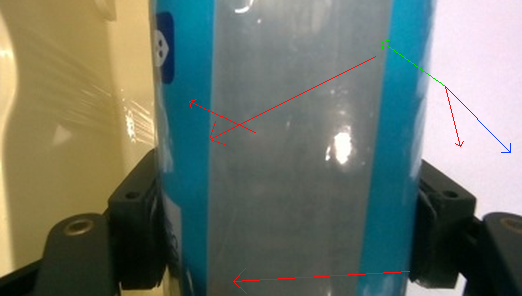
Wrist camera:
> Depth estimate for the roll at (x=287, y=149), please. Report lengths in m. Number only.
0.060
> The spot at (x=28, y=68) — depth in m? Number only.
0.156
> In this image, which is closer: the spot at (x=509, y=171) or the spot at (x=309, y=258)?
spot at (x=309, y=258)
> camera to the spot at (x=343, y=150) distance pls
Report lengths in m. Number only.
0.061
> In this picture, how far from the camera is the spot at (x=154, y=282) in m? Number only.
0.075
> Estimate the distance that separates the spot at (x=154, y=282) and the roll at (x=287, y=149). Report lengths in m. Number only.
0.048
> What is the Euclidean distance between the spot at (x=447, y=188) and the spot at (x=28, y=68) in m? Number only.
0.191
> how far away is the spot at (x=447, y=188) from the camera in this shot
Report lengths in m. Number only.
0.079
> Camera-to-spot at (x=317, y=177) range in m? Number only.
0.061
